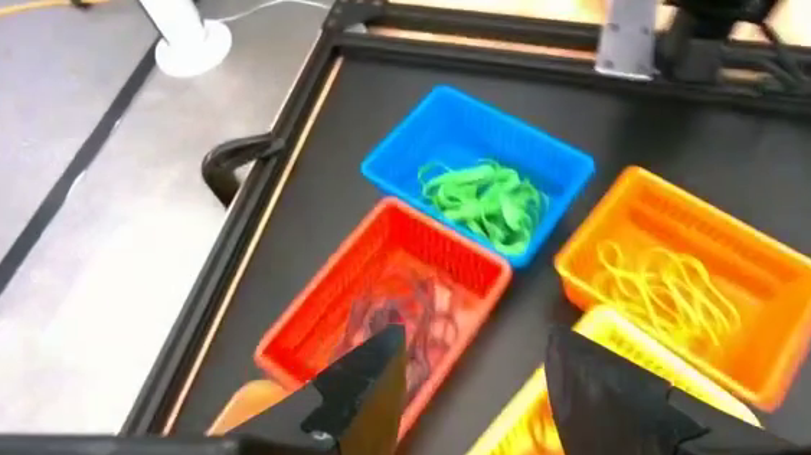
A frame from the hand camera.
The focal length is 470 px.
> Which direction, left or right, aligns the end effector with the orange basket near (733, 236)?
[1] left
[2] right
[2]
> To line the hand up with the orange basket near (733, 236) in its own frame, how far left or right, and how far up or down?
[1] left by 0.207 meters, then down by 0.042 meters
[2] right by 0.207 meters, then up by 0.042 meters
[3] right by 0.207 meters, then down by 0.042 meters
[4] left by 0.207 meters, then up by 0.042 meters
[3]
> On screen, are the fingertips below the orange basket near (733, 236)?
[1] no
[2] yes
[2]
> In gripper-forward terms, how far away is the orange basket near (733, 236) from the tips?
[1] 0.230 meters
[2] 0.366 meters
[1]
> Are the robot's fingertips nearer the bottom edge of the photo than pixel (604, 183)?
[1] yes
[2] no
[1]
